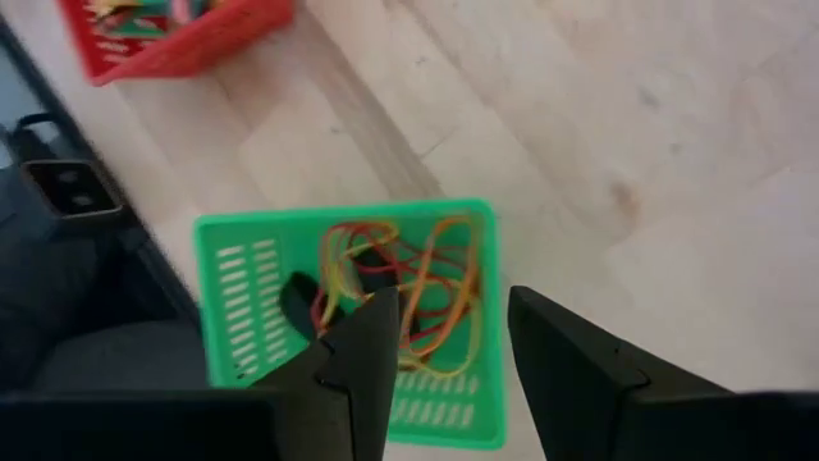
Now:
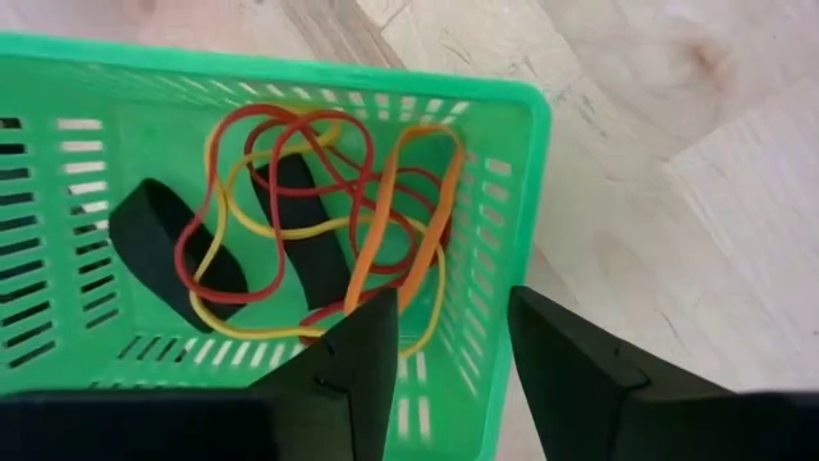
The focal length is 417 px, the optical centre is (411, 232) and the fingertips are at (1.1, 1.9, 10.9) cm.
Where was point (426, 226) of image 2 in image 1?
[461, 282]
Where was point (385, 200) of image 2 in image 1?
[423, 268]
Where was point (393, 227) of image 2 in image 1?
[436, 285]
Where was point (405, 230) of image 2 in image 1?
[445, 286]
